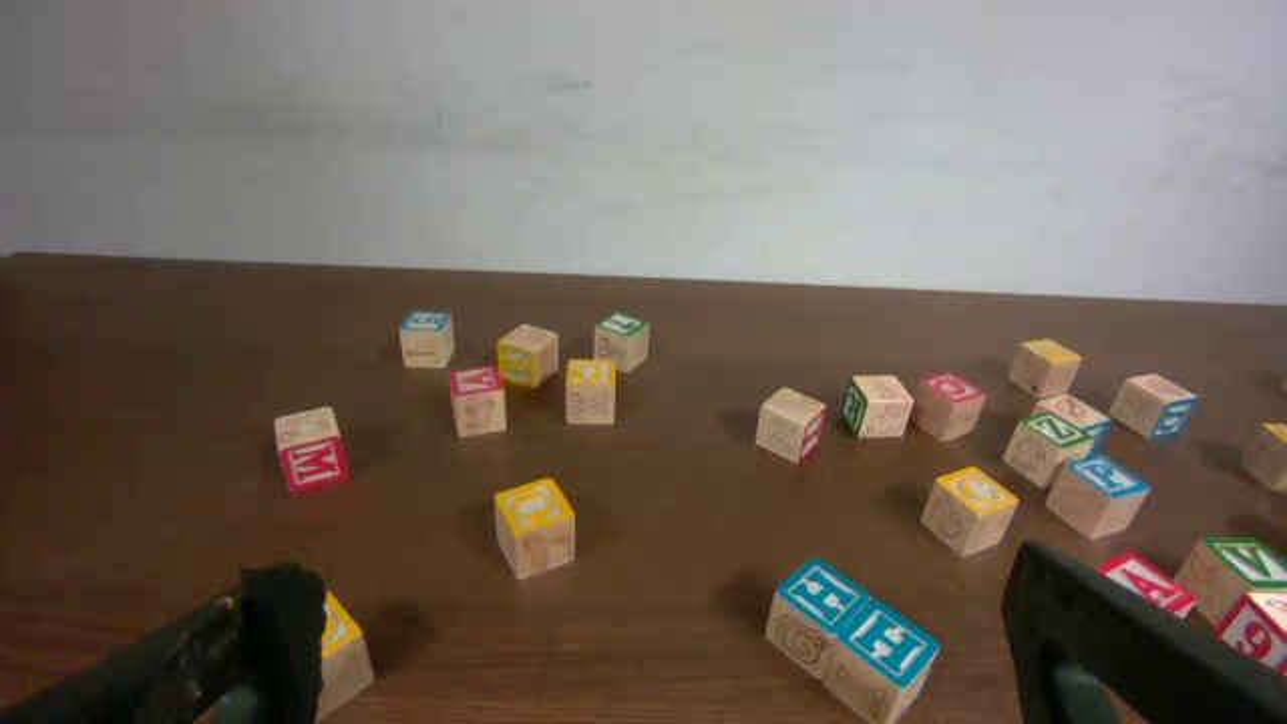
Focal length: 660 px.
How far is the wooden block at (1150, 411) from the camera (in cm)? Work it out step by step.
Real size ≈ 4.1 cm
Opposite edges: (1139, 433), (1167, 380)
Size in pixels = sqrt((1167 - 1139)^2 + (433 - 380)^2) = 60 px
Distance = focal length * real size / size in pixels = 660 * 4.1 / 60 = 45.1 cm
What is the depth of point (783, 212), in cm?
60.6
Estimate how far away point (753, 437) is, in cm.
42.3
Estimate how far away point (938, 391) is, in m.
0.426
